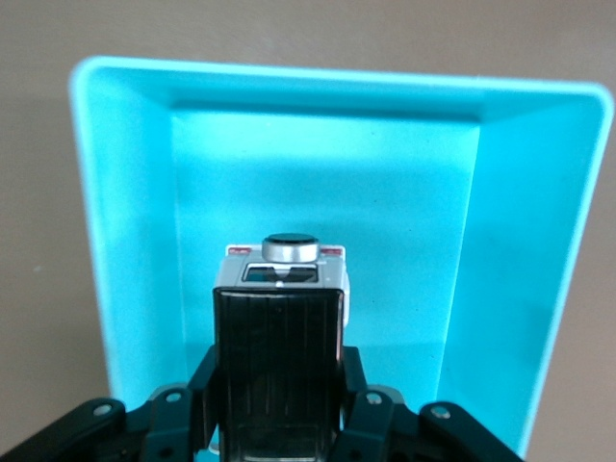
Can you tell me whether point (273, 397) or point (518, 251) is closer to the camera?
point (273, 397)
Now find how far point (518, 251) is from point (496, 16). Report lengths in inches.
6.3 inches
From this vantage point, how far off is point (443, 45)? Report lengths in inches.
10.0 inches
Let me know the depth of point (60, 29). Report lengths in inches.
9.2 inches
